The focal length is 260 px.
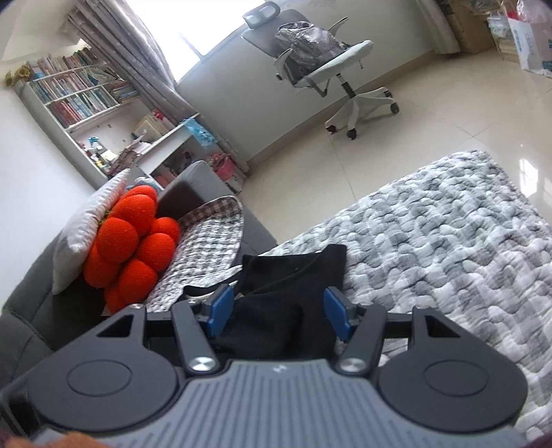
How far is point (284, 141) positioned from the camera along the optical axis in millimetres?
2070

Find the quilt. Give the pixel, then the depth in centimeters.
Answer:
(449, 241), 18.7 centimeters

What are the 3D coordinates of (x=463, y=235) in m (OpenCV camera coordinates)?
(0.161, 0.006, 0.180)

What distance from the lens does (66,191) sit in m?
1.05

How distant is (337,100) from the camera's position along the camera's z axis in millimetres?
1844

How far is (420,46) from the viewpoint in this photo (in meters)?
1.46

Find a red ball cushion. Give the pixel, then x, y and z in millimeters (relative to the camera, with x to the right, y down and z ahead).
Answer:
(135, 238), at (-385, 24, 618)

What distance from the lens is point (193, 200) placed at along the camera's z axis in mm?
786

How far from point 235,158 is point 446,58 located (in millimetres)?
2007

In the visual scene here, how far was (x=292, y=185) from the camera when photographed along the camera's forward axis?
1.49 metres

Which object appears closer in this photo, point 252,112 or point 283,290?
point 283,290

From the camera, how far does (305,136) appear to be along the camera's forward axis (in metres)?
1.96

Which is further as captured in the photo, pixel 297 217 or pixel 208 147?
pixel 208 147

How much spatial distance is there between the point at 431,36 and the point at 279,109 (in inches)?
57.64

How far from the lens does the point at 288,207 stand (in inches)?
52.63

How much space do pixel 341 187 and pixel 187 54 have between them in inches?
68.65

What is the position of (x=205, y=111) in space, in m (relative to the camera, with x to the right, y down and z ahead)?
(-0.607, -0.991, 1.949)

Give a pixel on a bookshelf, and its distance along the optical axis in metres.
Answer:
(76, 93), 1.160 metres

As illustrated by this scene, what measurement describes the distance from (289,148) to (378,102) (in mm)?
831

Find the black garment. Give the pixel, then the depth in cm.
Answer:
(293, 276), 27.0 cm

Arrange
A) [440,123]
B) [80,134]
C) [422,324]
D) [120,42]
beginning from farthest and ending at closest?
[120,42] → [80,134] → [440,123] → [422,324]

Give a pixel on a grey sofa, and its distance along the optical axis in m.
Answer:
(193, 186), 0.768 m
